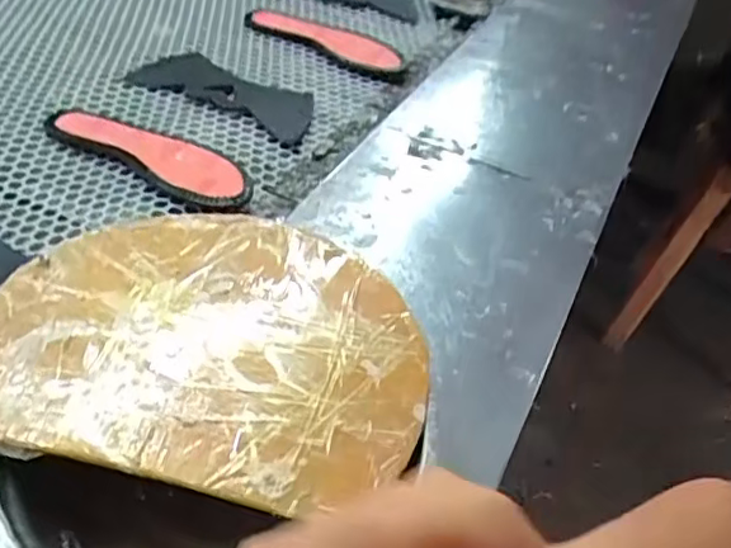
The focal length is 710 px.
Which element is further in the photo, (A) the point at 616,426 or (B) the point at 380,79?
(A) the point at 616,426

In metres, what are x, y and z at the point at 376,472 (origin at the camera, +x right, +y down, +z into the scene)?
(0.005, 0.097, 0.348)

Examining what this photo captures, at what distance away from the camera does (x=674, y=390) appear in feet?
5.222

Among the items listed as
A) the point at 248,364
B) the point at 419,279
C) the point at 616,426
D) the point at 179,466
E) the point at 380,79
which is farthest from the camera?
the point at 616,426

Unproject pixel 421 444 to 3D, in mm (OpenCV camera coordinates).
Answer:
(29, 89, 370)

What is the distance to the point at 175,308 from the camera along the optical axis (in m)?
0.405

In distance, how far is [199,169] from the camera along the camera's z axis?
625mm

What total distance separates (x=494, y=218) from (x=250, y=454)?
1.136 feet

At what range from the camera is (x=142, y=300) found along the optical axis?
16.11 inches

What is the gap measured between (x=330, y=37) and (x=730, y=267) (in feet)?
3.536

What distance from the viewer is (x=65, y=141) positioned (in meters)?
0.655

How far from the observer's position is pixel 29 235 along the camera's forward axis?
0.569 m

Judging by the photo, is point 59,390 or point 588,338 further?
point 588,338

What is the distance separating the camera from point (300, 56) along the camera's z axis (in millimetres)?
832

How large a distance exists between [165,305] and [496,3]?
31.87 inches

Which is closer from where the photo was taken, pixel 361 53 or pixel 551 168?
pixel 551 168

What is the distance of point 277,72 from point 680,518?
65.0cm

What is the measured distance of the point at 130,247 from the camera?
1.436 ft

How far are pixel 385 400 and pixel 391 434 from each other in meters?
0.021

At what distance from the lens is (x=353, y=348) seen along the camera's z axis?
401 millimetres

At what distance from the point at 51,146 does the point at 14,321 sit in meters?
0.314

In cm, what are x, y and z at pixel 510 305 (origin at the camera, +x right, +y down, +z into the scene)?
(11.1, 2.4, 54.5)

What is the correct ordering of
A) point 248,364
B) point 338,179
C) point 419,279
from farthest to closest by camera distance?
point 338,179 > point 419,279 > point 248,364
